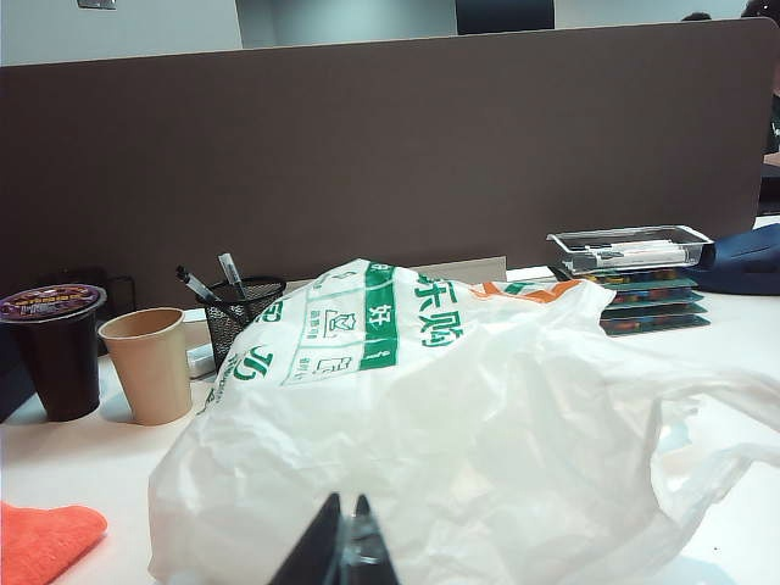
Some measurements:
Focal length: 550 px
Query: What's the lateral misalignment of the orange cloth located at (x=44, y=541) relative to the jaws? (Unit: millimeters) Digits only. Use signs: + is left.
Result: 217
Query: Based on the hand-eye camera, up or down to aim at the orange cloth located at (x=44, y=541)?
Result: down
Query: Is the bag located at (x=494, y=425) less than 87 mm from where the fingers end?
Result: Nope.
Query: Is the tan paper cup located at (x=144, y=340) right of the gripper or left of it?
Result: left
Query: Still short of the tan paper cup located at (x=144, y=340) after the jaws advance 100 mm straight ahead?
Result: Yep.
